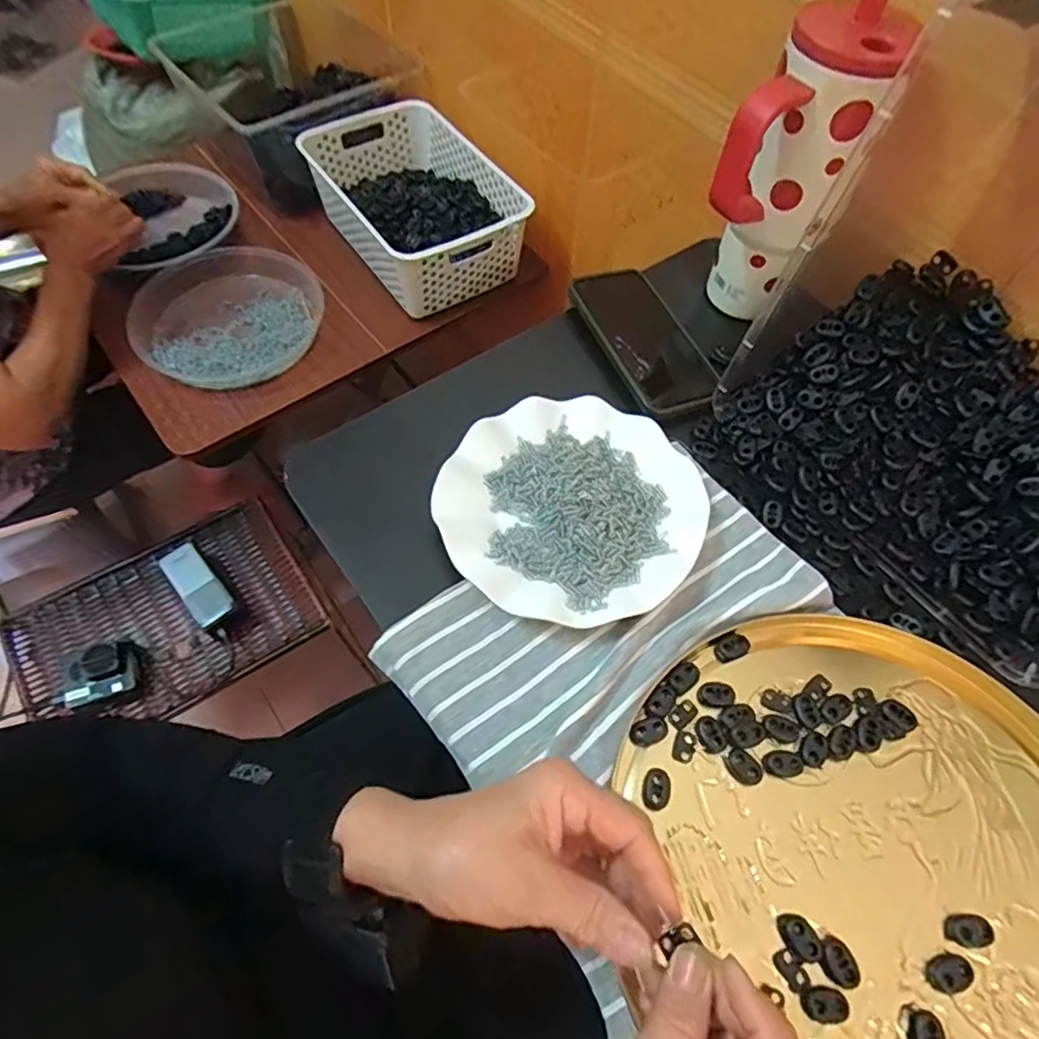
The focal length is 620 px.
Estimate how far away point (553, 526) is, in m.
0.429
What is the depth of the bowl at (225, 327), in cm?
79.7
